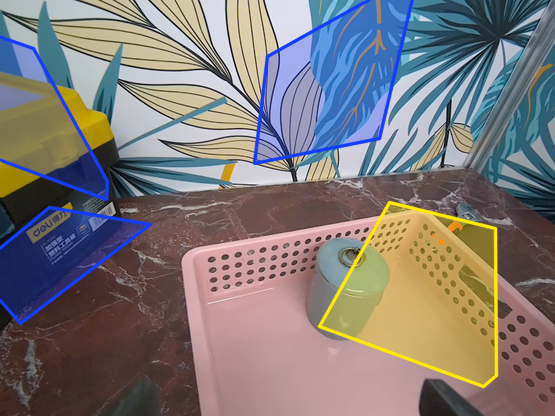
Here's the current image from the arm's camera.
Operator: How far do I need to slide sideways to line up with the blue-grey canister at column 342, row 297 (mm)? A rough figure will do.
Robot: Right by 55 millimeters
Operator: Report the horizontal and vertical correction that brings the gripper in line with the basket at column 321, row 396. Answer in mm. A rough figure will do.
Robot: Right by 34 millimeters / down by 176 millimeters
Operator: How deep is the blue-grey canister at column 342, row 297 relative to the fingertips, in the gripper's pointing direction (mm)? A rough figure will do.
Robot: 161 millimeters
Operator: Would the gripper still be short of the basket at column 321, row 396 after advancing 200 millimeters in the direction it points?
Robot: No
